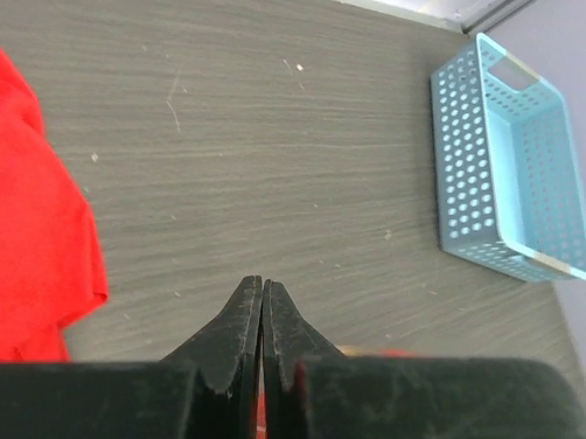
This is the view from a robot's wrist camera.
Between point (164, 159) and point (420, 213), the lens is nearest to point (164, 159).
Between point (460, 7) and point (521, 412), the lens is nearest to point (521, 412).
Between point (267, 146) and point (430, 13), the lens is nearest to point (267, 146).
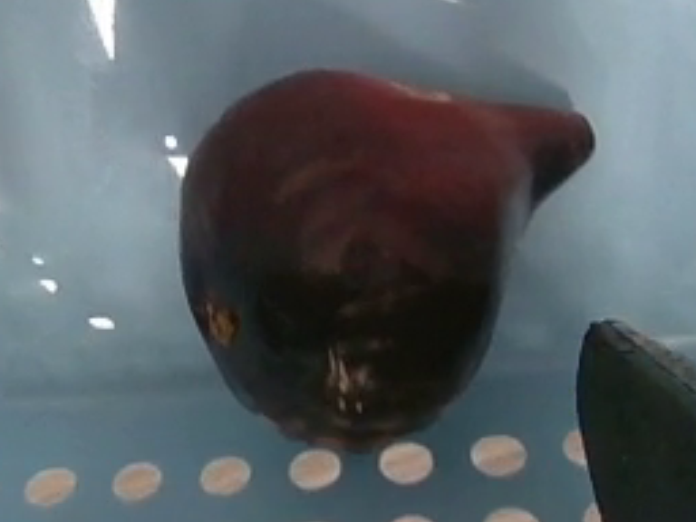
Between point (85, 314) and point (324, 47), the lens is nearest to point (324, 47).
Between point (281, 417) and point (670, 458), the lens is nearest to point (670, 458).
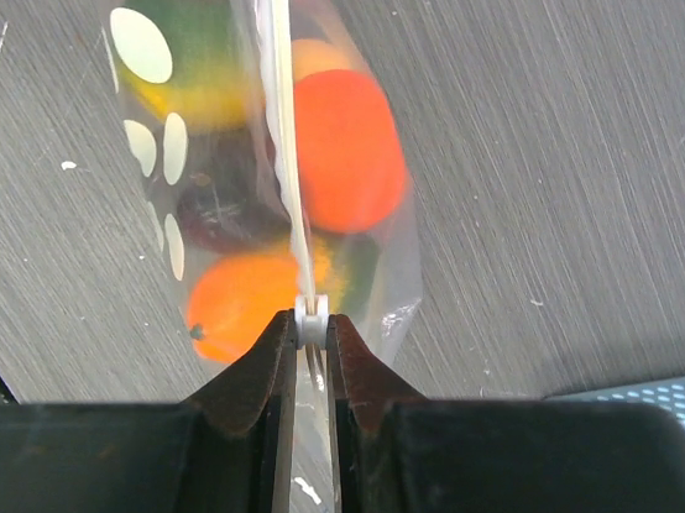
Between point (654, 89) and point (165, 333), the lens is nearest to point (165, 333).
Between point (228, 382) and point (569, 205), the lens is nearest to point (228, 382).
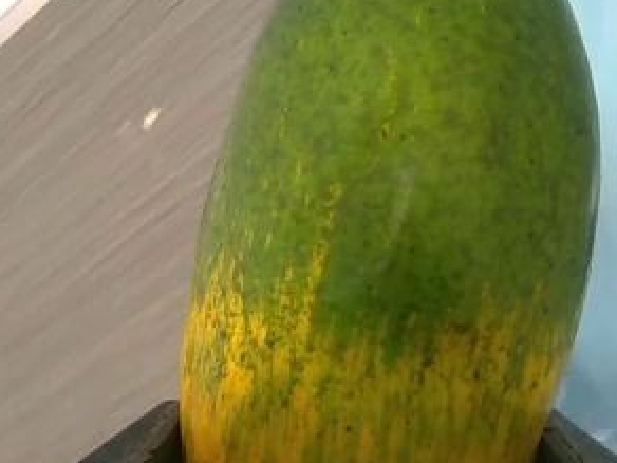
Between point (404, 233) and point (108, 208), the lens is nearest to point (404, 233).
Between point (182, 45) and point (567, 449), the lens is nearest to point (567, 449).
